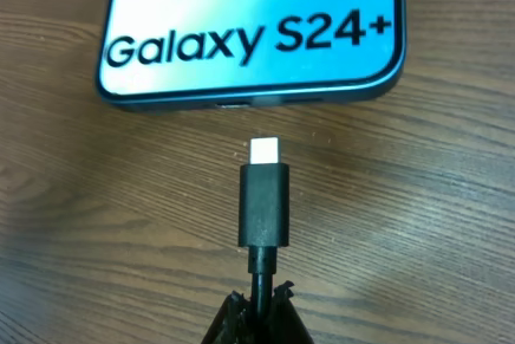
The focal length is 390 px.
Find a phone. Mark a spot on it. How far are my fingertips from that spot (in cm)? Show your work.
Where the fingertips would meet: at (267, 316), depth ≈ 9.5 cm
Phone: at (233, 36), depth ≈ 8.8 cm
Forward = object depth − fingertip depth = 8.8 − 9.5 = -0.7 cm
Right of the fingertips ≈ -0.8 cm
Down from the fingertips ≈ -6.7 cm
Straight-line distance = √(forward² + right² + down²) = √((-0.7)² + (-0.8)² + (-6.7)²) = 6.8 cm
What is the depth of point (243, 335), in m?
0.07
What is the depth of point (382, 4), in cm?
8.1
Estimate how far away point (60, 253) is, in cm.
33.4
